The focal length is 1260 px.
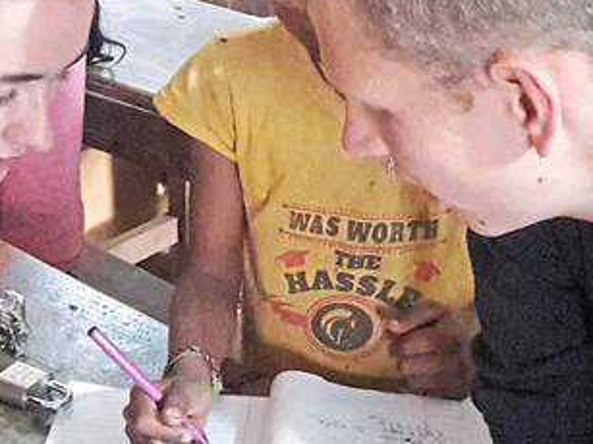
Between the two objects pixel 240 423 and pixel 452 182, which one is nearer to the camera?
pixel 452 182

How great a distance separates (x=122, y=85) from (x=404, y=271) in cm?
91

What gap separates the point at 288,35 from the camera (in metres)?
1.36

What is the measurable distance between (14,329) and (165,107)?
30 centimetres

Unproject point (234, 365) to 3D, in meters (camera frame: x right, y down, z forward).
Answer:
(-0.07, 0.16, 1.42)

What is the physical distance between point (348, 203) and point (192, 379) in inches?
11.6

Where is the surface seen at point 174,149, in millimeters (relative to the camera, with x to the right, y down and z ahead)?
(-206, -122, 2125)

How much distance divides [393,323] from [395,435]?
7.2 inches

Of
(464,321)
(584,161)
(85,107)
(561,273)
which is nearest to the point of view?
(584,161)

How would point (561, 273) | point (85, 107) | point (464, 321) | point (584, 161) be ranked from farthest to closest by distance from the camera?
point (85, 107)
point (464, 321)
point (561, 273)
point (584, 161)

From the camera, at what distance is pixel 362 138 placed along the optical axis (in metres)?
0.91

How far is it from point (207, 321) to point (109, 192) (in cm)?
167

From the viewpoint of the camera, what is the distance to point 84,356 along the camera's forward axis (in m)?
1.28

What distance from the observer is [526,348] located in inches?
42.9

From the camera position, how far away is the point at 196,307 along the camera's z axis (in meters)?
1.38

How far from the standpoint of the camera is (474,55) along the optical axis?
795mm

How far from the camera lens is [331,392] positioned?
1.21m

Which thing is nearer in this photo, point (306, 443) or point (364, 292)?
point (306, 443)

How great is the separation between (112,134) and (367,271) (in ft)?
3.04

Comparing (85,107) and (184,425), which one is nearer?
(184,425)

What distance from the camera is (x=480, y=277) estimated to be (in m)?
1.11

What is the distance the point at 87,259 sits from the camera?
2.12 m

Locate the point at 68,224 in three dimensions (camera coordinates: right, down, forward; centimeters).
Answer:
(-35, 0, 192)
